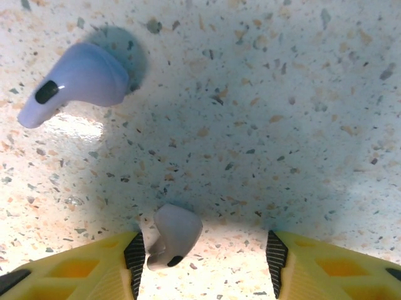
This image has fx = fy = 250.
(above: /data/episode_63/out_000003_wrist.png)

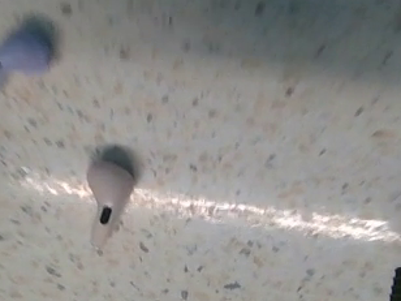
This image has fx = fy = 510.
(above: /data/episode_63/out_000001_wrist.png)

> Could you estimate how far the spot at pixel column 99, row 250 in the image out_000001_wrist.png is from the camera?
The depth is 7.4 inches.
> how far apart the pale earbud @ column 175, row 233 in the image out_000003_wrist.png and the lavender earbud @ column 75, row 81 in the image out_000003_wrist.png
Around 2.1 inches.
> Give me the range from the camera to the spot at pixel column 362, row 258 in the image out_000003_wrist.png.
Somewhere near 2.6 inches.
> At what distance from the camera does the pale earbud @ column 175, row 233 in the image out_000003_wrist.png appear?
3.1 inches from the camera.
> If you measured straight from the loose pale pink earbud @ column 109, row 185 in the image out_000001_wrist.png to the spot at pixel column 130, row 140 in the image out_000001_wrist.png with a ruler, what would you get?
My estimate is 0.7 inches.
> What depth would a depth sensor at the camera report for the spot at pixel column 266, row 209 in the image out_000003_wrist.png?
I'd say 3.4 inches.
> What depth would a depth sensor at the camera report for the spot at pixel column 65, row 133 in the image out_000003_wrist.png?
I'd estimate 2.9 inches.
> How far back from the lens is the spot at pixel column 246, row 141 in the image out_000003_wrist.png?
Looks like 2.9 inches.
